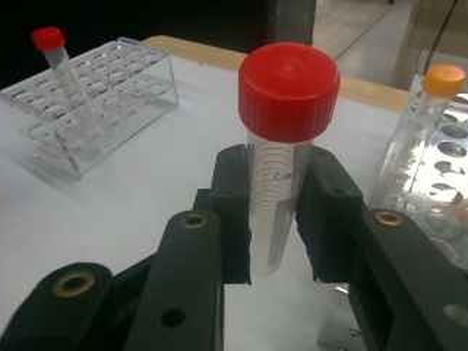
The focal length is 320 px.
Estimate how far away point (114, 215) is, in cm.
27.8
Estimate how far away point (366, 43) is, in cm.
226.0
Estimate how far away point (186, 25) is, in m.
1.333
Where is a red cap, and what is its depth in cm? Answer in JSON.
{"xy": [48, 40], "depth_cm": 24.8}
